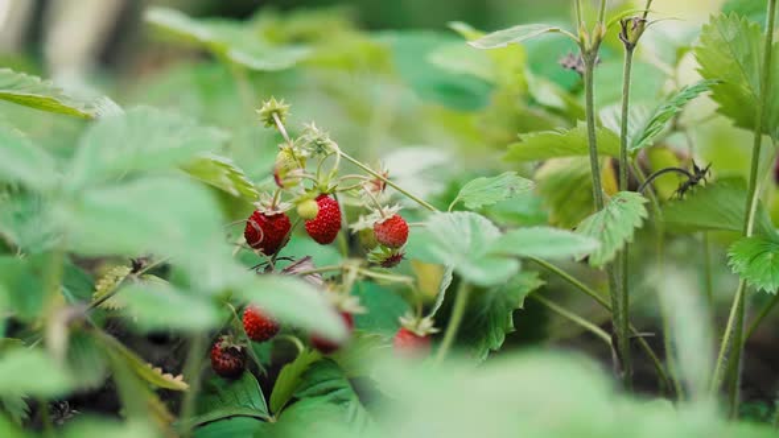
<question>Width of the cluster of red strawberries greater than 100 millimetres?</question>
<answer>no</answer>
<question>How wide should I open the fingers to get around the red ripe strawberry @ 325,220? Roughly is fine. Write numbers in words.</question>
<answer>ten millimetres</answer>
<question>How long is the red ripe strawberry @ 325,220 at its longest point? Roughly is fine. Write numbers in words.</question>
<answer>fourteen millimetres</answer>
